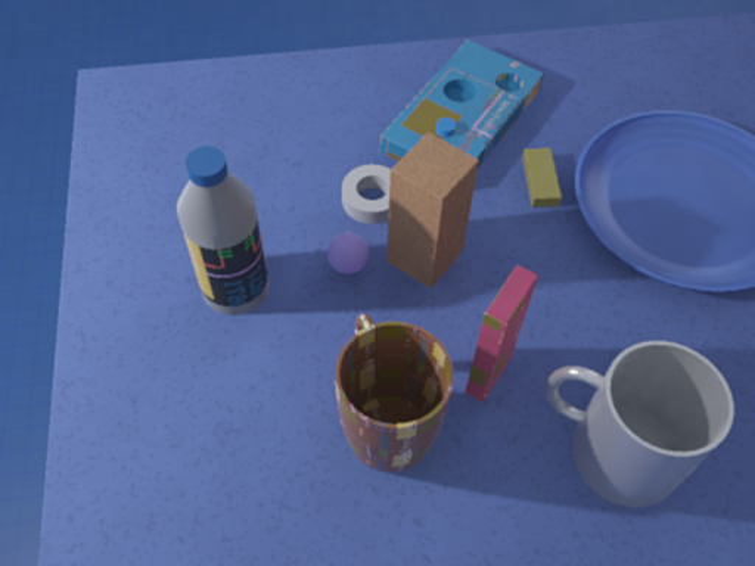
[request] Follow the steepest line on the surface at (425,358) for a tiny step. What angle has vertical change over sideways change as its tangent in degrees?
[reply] About 88 degrees
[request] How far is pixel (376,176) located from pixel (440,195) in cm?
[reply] About 17.0 cm
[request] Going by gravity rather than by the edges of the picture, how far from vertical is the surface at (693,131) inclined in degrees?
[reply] About 68 degrees
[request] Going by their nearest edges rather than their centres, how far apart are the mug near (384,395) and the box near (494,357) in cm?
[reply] About 3.2 cm
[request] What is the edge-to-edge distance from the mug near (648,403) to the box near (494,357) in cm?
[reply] About 4.0 cm
